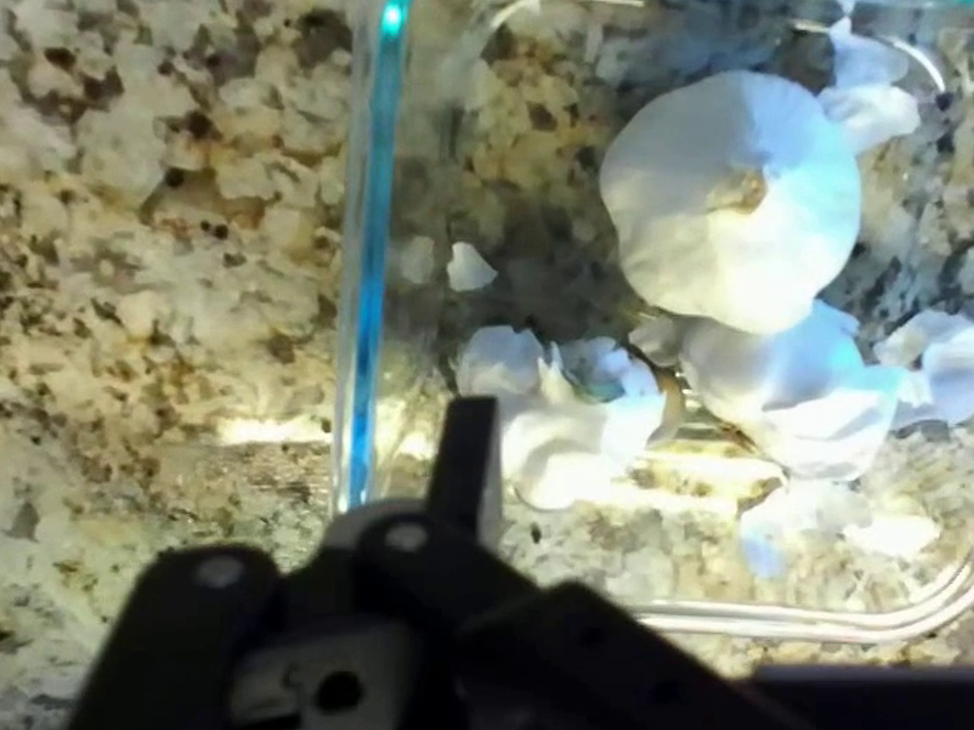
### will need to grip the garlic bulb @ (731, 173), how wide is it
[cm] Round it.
Approximately 6 cm.

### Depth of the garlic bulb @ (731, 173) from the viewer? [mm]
Approximately 226 mm.

